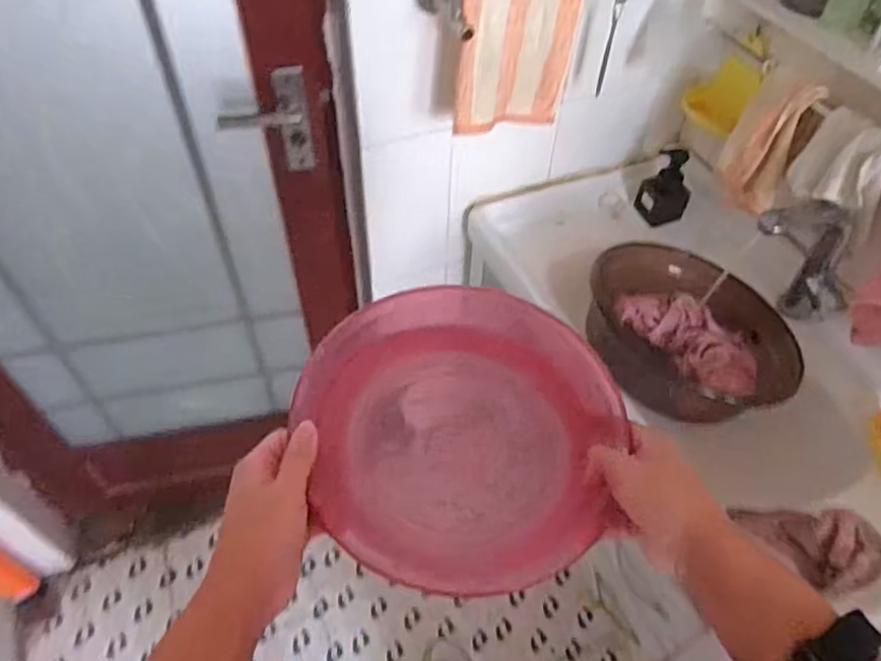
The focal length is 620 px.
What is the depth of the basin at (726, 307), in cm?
94.6
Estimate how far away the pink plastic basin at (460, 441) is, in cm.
51.3
